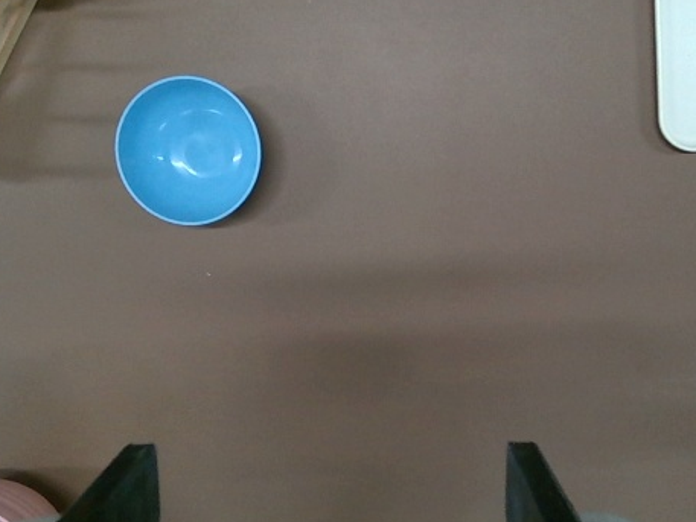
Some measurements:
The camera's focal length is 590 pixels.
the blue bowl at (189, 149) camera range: 57 centimetres
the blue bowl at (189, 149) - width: 13 centimetres
